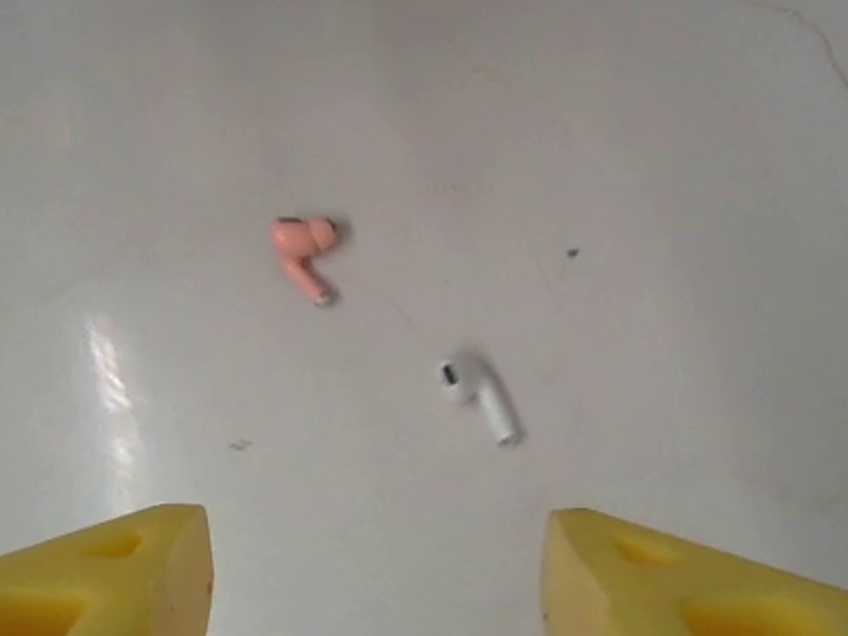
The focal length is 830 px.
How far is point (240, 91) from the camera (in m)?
0.312
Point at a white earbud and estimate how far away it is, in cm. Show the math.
Pixel: (464, 376)
Edges: (444, 358), (522, 436)
Apparent size = √((522 - 444)² + (436 - 358)²) = 110 px
Actual size ≈ 3.3 cm
Distance from the camera = focal length · actual size / apparent size = 830 · 3.3 / 110 = 24.9 cm
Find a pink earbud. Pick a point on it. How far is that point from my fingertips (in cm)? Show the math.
Where the fingertips would meet: pixel (377, 544), depth ≈ 9.4 cm
Pink earbud: pixel (301, 240), depth ≈ 27.6 cm
Forward = object depth - fingertip depth = 27.6 - 9.4 = 18.2 cm
Right of the fingertips ≈ -2.3 cm
Down from the fingertips ≈ -3.7 cm
Distance = √(forward² + right² + down²) = √(18.2² + (-2.3)² + (-3.7)²) = 18.7 cm
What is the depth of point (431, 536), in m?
0.247
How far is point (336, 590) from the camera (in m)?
0.248
